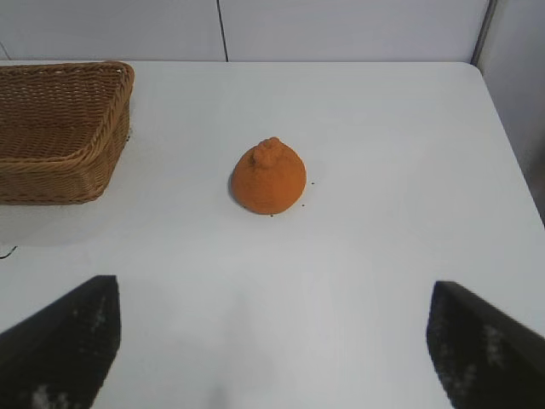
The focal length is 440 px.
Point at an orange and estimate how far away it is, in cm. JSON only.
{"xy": [269, 178], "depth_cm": 45.4}
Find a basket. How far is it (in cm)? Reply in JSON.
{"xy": [60, 128], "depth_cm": 58.2}
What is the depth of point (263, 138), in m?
0.566
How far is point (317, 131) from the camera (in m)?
0.572
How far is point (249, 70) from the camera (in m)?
0.689
